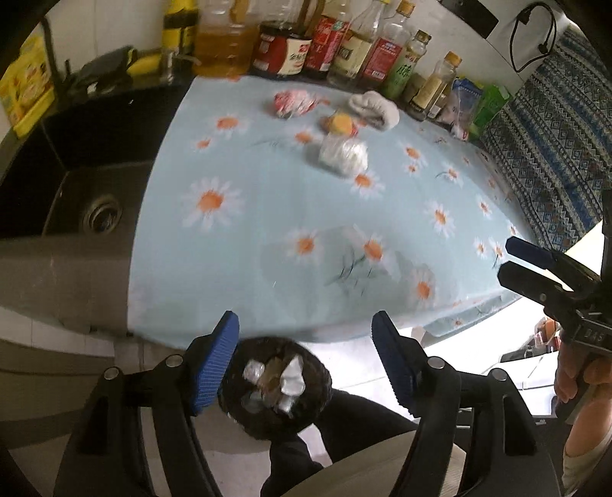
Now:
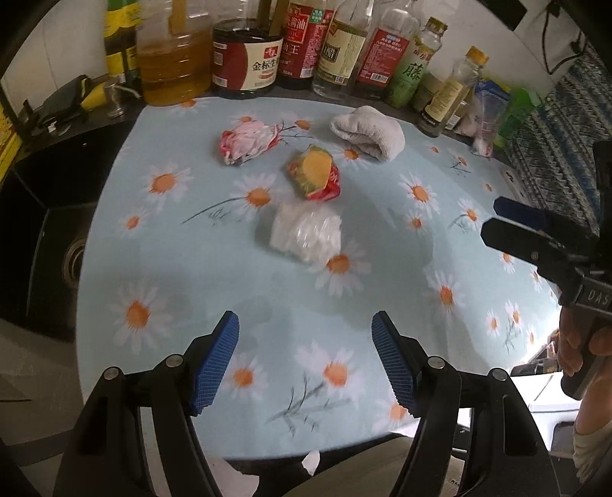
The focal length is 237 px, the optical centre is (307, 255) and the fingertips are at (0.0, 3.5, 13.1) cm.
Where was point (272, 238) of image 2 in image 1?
[321, 154]
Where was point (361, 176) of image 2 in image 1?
[370, 136]
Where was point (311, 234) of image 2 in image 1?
[351, 149]
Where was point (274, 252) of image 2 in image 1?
[320, 167]
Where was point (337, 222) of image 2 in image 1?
[366, 148]
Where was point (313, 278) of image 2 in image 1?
[348, 186]
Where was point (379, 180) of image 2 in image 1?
[383, 141]
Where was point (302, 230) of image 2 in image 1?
[345, 147]
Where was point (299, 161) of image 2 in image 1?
[331, 118]
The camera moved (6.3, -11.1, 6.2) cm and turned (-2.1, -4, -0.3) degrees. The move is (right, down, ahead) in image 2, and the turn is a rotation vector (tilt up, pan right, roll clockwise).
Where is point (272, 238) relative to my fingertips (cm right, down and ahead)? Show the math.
Match in image 1: (321, 154)
Lens distortion: too large to triangulate
Depth by eye ≈ 18.5 cm
Right of the camera = (x - centre x) · depth / focal length = (272 - 307) · 18.5 / 237 = -2.7 cm
Down from the camera = (y - centre y) · depth / focal length = (238 - 255) · 18.5 / 237 = -1.3 cm
Offset = (right, down, depth) - fingertips = (-2.7, -1.3, 18.5) - (0.0, 3.5, 13.1) = (-2.7, -4.8, 5.4) cm
Is that point where the fingertips would close? no
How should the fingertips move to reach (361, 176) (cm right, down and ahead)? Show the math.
Match in image 1: (370, 136)
Lens distortion: too large to triangulate
Depth by eye ≈ 26.1 cm
Right of the camera ≈ 6.4 cm
Down from the camera ≈ -9.3 cm
Offset = (right, down, depth) - fingertips = (6.4, -9.3, 26.1) - (0.0, 3.5, 13.1) = (6.4, -12.8, 13.0) cm
Is that point where the fingertips would close? no
